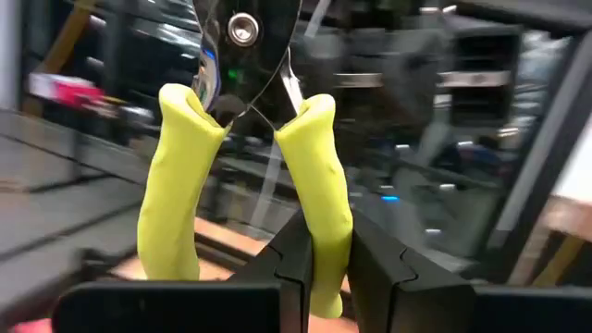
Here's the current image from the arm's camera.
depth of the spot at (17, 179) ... 2.6 m
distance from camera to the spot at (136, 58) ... 2.8 m
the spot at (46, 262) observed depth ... 1.8 m
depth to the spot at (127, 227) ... 2.5 m
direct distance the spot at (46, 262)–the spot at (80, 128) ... 1.8 m
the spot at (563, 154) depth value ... 0.5 m
